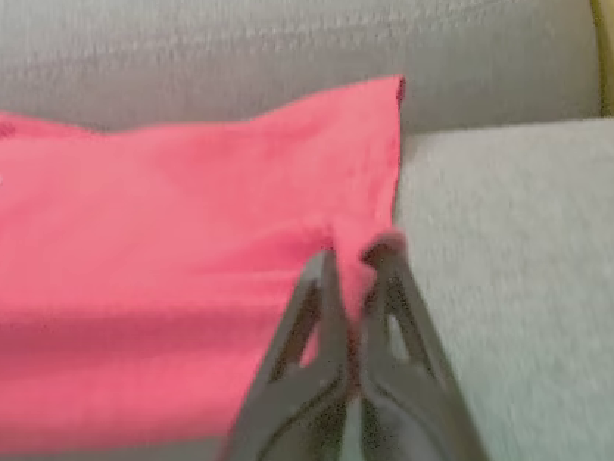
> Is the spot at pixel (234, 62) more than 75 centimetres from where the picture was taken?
Nope
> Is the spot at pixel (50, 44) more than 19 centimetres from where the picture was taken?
Yep
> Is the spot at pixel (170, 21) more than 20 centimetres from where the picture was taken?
Yep
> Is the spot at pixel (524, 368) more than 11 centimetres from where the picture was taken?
Yep
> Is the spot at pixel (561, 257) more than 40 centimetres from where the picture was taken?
Nope
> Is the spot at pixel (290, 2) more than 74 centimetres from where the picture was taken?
Nope
